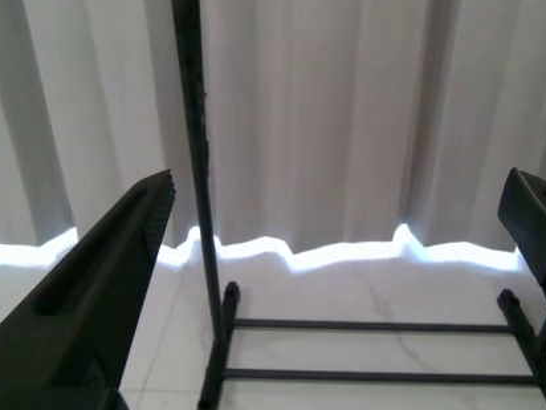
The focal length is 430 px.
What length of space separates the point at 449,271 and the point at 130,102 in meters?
0.959

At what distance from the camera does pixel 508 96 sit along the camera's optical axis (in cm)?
102.6

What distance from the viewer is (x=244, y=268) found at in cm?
119.2

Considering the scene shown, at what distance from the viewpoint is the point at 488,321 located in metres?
1.034

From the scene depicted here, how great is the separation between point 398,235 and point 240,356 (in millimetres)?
616

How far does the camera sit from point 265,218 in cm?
127.8

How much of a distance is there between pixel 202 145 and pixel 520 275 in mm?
970

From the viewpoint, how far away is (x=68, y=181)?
1.226 metres

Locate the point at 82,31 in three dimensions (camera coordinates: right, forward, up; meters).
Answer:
(-0.450, 1.043, 0.414)

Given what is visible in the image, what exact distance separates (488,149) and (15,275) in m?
1.292

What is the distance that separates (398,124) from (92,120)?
0.800m

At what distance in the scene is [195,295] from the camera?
111.5 centimetres

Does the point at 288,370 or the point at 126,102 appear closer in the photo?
the point at 288,370

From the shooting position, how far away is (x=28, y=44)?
1.104m

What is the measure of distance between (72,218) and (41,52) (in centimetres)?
48.2

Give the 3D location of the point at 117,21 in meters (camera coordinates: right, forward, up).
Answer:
(-0.348, 0.983, 0.413)

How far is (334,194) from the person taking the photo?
3.971 ft

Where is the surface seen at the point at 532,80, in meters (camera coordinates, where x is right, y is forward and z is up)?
(0.633, 0.996, 0.304)

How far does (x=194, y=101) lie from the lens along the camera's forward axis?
0.651 m

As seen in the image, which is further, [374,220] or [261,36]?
[374,220]
